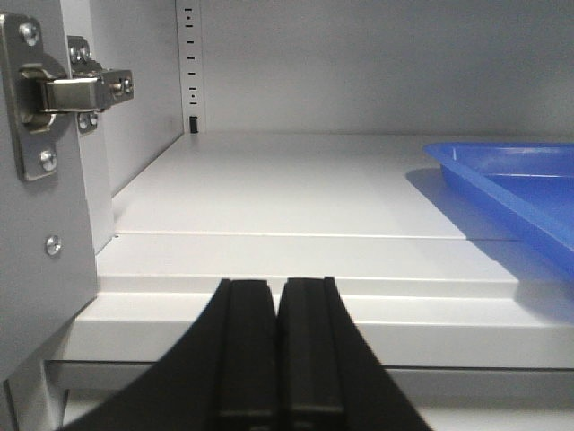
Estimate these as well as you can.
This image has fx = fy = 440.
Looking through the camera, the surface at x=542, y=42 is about 574 millimeters away.
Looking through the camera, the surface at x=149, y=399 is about 69 millimeters away.
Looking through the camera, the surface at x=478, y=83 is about 591 millimeters away.
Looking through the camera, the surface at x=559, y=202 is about 336 millimeters away.
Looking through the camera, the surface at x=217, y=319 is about 93 millimeters away.
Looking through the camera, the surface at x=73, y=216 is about 196 millimeters away.
